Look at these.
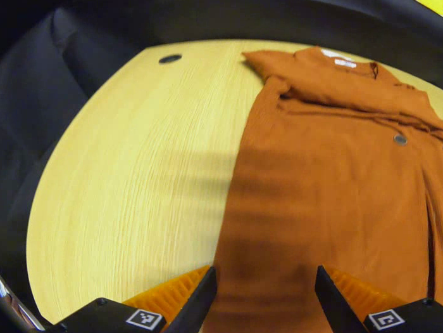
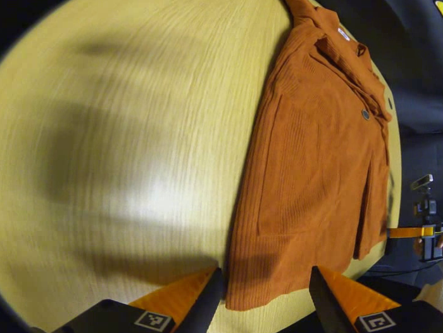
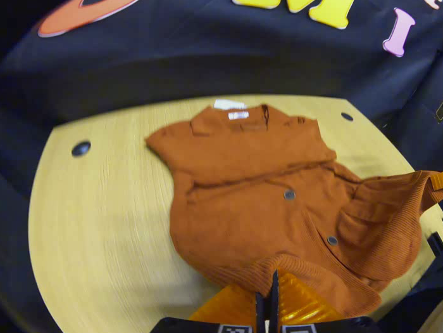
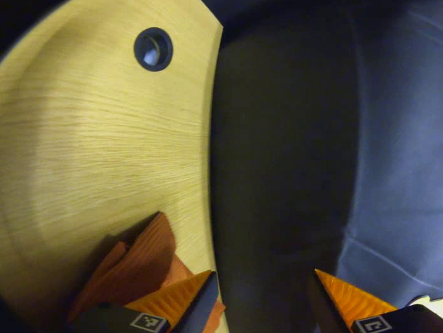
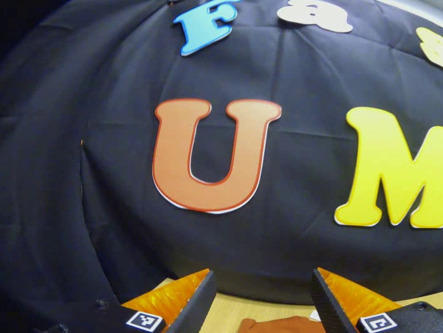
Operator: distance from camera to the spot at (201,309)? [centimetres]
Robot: 9.3 cm or so.
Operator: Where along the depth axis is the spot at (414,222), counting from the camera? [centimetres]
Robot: Depth: 23.8 cm.
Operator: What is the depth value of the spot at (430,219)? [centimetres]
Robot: The camera is 22.4 cm from the spot at (430,219).
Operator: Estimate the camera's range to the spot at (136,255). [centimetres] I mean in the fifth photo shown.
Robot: Somewhere near 43.8 cm.
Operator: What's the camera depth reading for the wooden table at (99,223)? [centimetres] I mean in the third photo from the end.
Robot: It's about 28.9 cm away.
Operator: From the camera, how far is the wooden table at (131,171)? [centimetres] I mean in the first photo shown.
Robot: Maybe 20.8 cm.
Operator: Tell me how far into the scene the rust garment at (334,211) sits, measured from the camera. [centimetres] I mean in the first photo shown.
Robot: That's 14.9 cm.
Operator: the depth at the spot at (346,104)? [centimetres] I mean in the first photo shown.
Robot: About 22.1 cm from the camera.
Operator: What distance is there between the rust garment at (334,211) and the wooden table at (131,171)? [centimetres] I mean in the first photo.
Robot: Estimated: 20.7 cm.
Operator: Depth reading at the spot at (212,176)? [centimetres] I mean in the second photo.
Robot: Somewhere near 15.2 cm.
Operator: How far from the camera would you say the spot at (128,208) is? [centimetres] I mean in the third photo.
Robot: It's about 31.8 cm away.
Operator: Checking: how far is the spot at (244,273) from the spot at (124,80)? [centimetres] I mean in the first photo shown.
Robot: About 43.0 cm, straight-line.
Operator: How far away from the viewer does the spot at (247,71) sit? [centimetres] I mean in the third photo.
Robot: Close to 46.7 cm.
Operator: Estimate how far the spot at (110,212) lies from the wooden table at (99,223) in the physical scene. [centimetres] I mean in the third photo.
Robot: Just about 3.0 cm.
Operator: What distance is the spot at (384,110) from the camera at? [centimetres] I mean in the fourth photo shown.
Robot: Around 9.7 cm.
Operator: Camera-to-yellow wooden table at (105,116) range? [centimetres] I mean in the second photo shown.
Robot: The camera is 11.2 cm from the yellow wooden table at (105,116).
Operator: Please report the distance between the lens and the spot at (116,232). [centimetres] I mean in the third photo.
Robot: It's roughly 28.7 cm from the lens.
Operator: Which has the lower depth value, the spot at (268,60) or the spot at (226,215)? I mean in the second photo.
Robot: The spot at (226,215), I think.
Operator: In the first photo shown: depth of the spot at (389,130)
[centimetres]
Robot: Around 19.9 cm.
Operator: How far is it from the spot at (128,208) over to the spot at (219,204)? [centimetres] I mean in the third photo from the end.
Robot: That's roughly 16.1 cm.
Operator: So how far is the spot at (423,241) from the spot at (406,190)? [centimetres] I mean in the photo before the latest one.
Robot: 6.0 cm or so.
